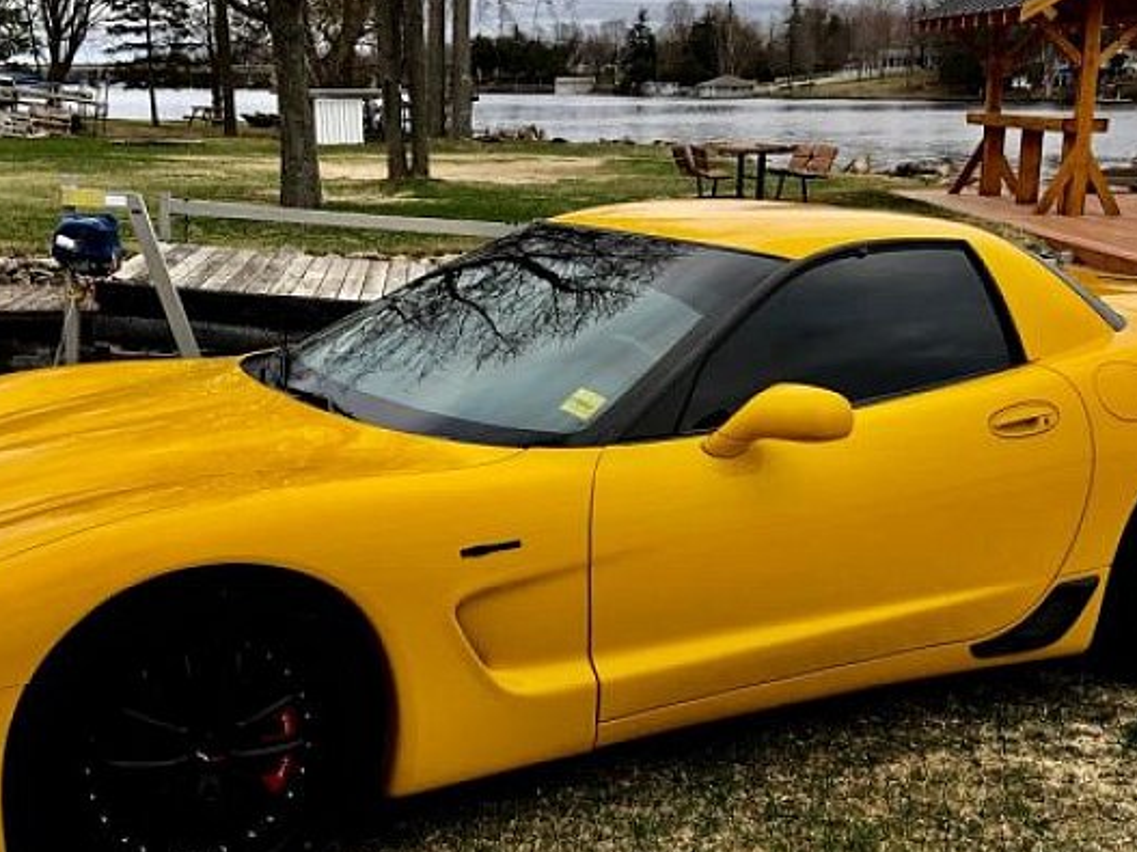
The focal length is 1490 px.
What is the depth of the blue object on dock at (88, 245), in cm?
584.8
